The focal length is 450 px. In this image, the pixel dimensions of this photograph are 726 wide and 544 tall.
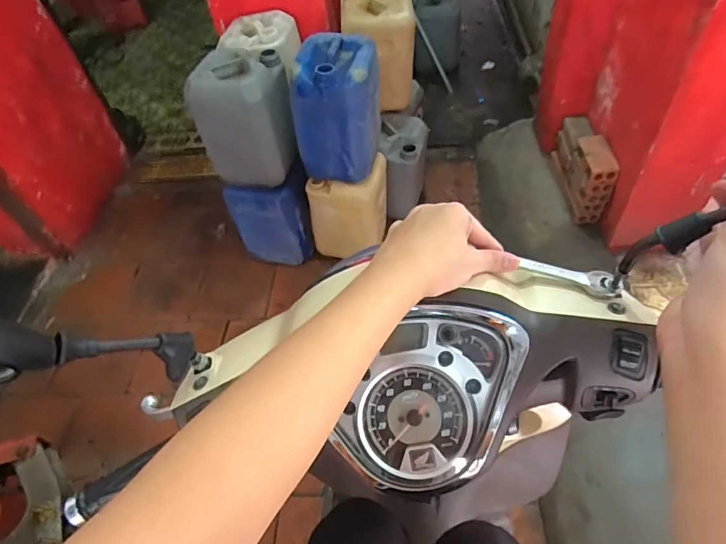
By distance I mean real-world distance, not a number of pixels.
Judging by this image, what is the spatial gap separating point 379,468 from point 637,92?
5.688 feet

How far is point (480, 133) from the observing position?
2419mm

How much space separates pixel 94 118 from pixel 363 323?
91.11 inches

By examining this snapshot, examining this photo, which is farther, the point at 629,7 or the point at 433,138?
the point at 433,138

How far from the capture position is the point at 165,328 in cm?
179.4

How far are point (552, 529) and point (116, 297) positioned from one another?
176.8 centimetres

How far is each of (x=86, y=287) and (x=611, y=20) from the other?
2.321m

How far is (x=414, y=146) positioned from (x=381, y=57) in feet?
1.110

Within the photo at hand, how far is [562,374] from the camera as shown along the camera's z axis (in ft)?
1.238

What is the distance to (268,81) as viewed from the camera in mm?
1408

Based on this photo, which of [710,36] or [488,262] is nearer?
[488,262]

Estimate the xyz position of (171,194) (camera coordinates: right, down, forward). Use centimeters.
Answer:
(-92.0, -37.3, 218.5)

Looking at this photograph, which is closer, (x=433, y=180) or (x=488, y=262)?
(x=488, y=262)

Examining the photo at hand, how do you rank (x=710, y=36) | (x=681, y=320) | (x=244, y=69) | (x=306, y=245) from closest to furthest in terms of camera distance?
1. (x=681, y=320)
2. (x=710, y=36)
3. (x=244, y=69)
4. (x=306, y=245)

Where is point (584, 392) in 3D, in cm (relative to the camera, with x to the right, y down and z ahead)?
(18.5, 10.0, 38.0)

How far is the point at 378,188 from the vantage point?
166.8cm

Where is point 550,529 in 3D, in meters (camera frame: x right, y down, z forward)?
(0.497, 0.681, 1.198)

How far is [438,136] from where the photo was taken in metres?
2.399

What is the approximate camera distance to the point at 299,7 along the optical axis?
168.2 cm

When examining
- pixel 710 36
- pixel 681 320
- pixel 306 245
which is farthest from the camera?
pixel 306 245

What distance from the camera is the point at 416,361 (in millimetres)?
393

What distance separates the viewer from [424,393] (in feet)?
1.295

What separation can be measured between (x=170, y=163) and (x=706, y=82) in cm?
241.3
